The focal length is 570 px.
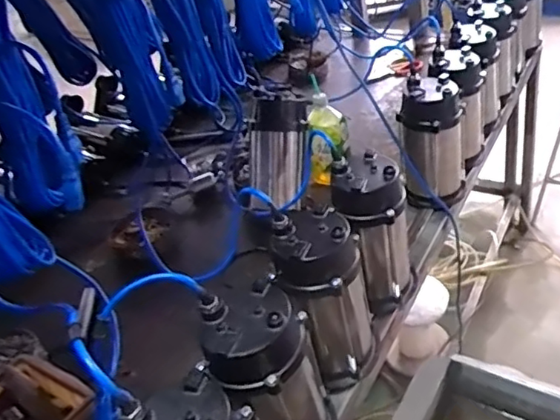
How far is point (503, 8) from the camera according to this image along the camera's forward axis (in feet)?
4.31

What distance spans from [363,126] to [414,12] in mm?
504

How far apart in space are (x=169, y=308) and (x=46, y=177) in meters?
0.38

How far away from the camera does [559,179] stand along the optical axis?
2.15 meters

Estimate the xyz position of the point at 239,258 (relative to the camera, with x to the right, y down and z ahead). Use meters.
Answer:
(-0.077, 0.097, 1.227)

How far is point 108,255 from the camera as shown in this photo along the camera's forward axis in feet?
4.13

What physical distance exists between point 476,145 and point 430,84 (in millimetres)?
237

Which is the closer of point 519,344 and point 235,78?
point 235,78

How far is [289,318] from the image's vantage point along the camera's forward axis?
2.280 ft

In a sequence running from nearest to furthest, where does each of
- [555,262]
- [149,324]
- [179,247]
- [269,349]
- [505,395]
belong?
[269,349] < [505,395] < [149,324] < [179,247] < [555,262]

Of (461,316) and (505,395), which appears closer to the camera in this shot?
(505,395)

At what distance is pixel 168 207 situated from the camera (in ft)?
4.47

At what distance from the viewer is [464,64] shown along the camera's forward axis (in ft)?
3.69

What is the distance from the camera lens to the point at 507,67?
4.447ft

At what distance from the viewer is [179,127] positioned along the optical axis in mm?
1555

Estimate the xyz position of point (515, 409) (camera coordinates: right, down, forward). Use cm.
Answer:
(36.3, 30.6, 86.2)

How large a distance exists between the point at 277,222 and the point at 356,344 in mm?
229

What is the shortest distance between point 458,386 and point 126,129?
0.98 metres

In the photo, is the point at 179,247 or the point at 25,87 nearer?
the point at 25,87

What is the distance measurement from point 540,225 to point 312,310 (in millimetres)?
1558

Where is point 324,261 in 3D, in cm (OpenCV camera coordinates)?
(6.4, 6.8, 78.7)

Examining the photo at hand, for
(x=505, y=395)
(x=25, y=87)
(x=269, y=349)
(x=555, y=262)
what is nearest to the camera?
(x=269, y=349)

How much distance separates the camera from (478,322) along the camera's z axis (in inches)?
73.88
